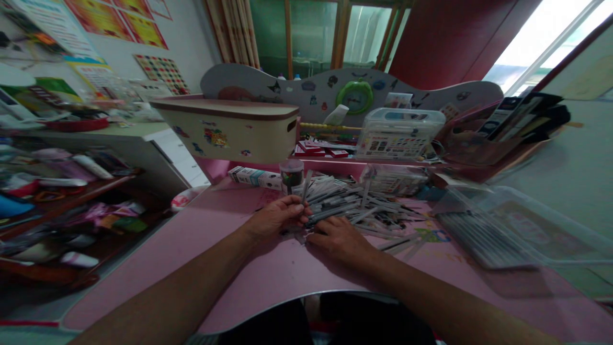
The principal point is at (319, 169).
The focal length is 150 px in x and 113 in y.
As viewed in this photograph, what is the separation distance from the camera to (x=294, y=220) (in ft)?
1.030

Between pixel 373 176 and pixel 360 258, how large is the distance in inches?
10.14

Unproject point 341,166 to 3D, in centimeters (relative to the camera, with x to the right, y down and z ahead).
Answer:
(8.3, -1.6, 55.6)

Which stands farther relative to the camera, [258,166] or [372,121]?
[258,166]

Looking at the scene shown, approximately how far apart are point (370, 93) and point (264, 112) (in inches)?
10.24

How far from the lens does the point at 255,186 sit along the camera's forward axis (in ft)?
1.512

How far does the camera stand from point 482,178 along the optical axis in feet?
1.382

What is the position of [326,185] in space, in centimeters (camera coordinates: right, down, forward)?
(2.0, 5.5, 41.2)

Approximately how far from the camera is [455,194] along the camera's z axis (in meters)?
0.320

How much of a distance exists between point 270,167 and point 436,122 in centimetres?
48.3

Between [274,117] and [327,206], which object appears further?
[327,206]

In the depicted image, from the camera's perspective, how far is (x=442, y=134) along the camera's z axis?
399mm

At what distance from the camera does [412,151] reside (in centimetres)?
35.8

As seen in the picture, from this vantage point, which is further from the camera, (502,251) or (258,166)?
(258,166)

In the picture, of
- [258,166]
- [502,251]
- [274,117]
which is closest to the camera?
[274,117]

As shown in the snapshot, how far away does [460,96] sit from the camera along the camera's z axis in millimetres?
364

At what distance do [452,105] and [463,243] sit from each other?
1.420ft

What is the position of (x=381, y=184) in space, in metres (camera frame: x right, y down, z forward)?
(0.183, 0.056, 0.434)

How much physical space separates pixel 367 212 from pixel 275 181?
0.891ft

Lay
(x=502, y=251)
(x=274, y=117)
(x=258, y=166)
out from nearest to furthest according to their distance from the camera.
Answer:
(x=274, y=117)
(x=502, y=251)
(x=258, y=166)

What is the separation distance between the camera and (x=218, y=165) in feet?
1.524

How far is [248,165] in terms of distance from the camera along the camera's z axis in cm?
51.7

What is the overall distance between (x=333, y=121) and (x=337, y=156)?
0.396 ft
